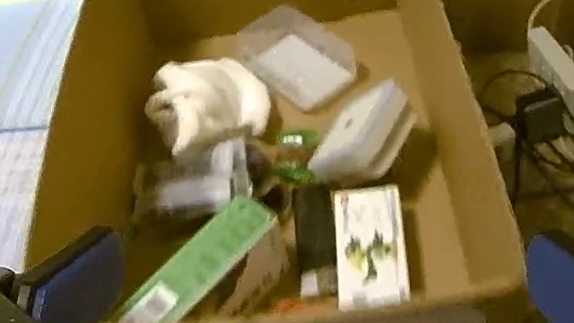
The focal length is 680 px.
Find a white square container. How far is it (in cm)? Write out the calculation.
Location: (364, 132)
Edges: (336, 184), (398, 85)
Span in the image = √((398 - 336)² + (184 - 85)²) = 117 px
Real span ≈ 7.3 cm
Distance = focal length × real span / span in the image = 680 × 7.3 / 117 = 42.4 cm
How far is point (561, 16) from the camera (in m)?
1.00
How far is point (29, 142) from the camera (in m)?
0.51
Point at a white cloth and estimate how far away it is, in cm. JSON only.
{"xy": [207, 114], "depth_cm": 44.6}
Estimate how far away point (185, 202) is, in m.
0.40
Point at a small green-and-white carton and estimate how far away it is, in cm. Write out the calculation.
Location: (373, 257)
Edges: (335, 250), (406, 243)
Span in the image = √((406 - 335)² + (250 - 243)²) = 71 px
Real span ≈ 4.1 cm
Distance = focal length × real span / span in the image = 680 × 4.1 / 71 = 39.3 cm
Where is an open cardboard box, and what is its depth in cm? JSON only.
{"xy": [77, 81], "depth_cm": 37.8}
